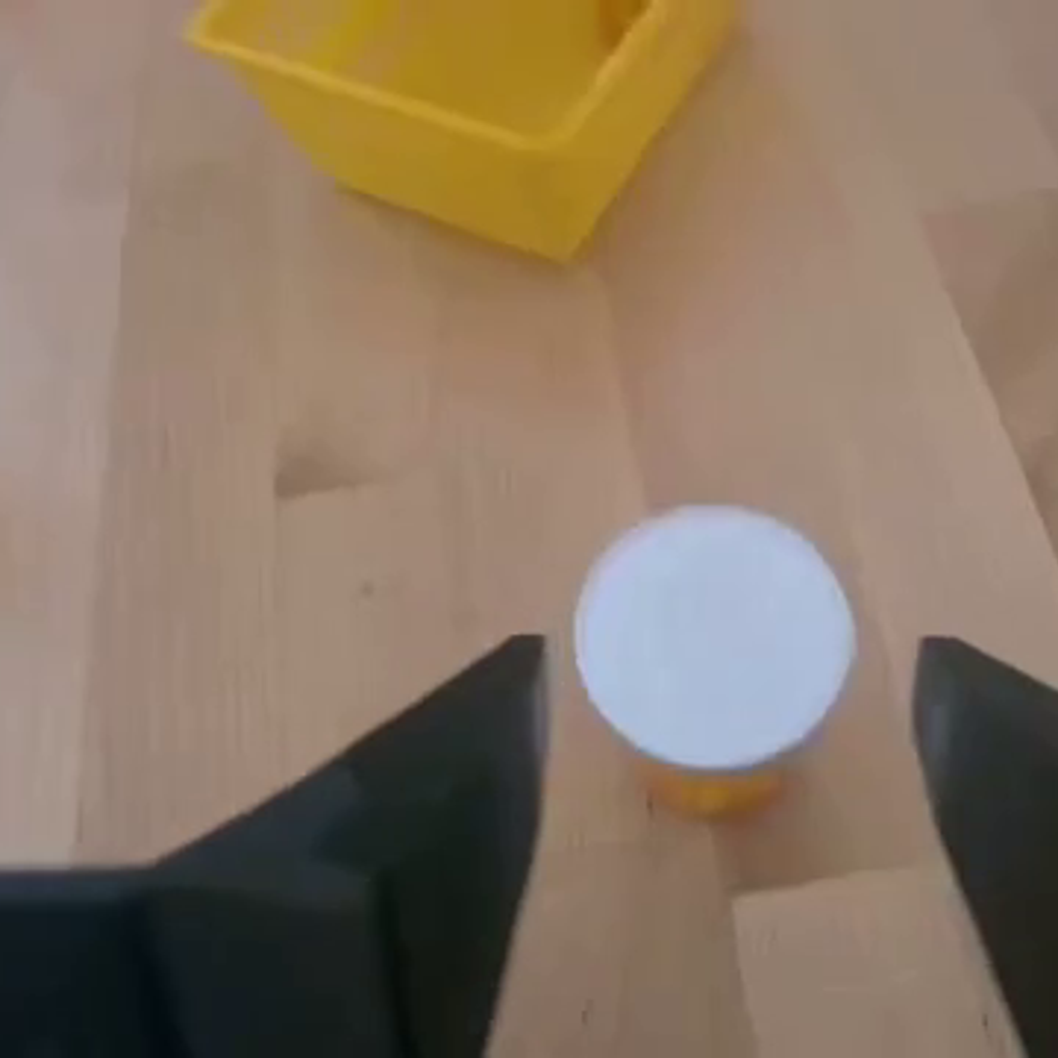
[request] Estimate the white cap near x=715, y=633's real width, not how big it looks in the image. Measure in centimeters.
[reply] Just about 4.7 cm.
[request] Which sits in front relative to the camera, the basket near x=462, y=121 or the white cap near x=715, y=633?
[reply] The white cap sits closer.
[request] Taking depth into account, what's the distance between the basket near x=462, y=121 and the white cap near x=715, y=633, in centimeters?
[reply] Best guess: 14.9 cm.
